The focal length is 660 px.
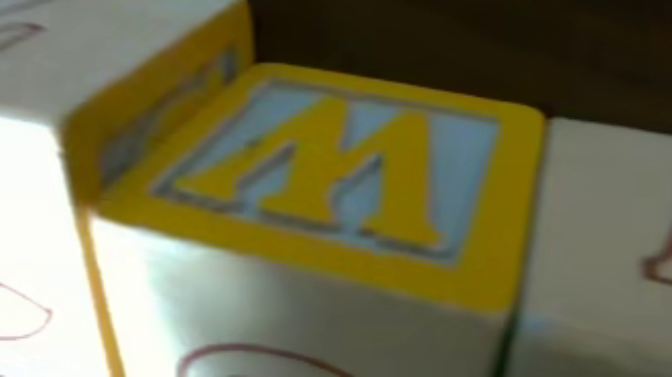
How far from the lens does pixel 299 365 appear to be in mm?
47

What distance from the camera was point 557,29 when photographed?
5.7 cm

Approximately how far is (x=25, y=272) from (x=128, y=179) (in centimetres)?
1.1

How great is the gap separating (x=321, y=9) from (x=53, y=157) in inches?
1.16

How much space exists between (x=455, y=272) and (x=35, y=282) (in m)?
0.033

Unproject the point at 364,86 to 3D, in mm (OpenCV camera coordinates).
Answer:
(3, -9, 62)

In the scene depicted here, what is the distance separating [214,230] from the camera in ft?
0.149

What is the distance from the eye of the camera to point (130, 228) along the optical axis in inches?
1.81

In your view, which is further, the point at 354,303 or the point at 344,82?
the point at 344,82

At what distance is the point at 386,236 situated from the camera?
4.5cm

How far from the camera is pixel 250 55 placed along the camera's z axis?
66 millimetres

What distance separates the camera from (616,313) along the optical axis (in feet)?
0.131

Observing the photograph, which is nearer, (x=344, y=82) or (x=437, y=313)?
(x=437, y=313)

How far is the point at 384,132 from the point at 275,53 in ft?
0.058

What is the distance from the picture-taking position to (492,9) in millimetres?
58

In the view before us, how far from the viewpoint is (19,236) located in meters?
0.050

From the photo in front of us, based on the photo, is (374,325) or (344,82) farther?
(344,82)

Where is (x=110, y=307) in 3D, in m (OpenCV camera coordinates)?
(-0.017, 0.009, 0.051)

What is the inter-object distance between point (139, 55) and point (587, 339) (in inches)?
1.50

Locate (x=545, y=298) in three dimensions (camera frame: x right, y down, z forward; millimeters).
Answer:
(13, 7, 41)

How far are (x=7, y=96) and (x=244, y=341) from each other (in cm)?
2.3
